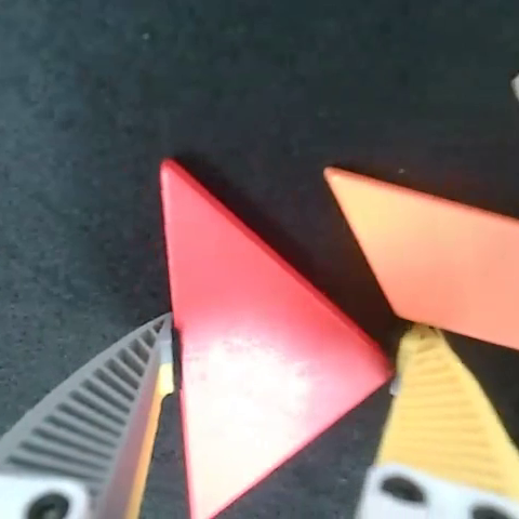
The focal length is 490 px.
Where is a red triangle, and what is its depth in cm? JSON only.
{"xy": [252, 369], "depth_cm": 12.0}
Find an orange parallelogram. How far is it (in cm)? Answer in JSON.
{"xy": [468, 271], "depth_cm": 10.3}
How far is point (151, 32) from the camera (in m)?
0.092
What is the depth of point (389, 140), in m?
0.096
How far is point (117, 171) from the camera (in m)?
0.103
